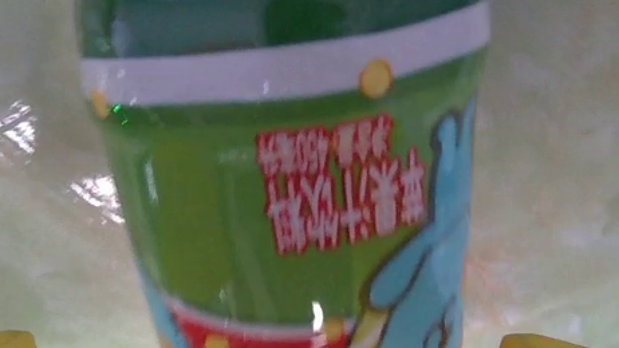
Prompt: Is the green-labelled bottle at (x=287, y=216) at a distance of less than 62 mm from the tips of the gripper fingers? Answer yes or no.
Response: yes

